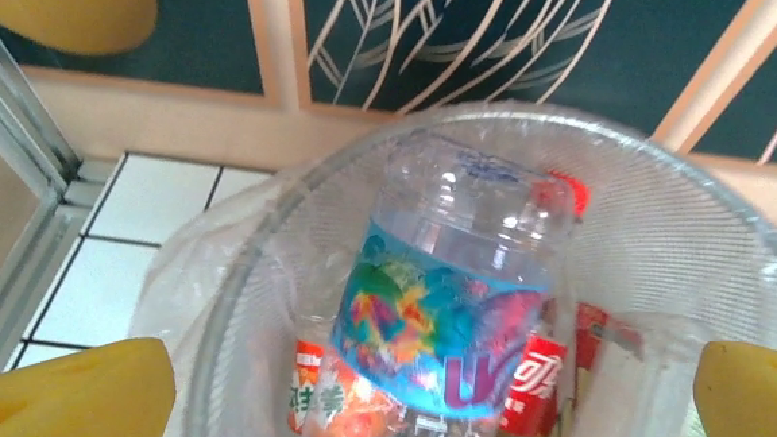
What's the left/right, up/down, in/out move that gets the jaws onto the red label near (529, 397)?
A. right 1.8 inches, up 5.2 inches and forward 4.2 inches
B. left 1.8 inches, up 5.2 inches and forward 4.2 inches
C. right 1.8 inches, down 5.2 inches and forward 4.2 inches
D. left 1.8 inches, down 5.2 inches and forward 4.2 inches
C. right 1.8 inches, down 5.2 inches and forward 4.2 inches
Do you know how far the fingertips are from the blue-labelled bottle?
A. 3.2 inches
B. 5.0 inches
A. 3.2 inches
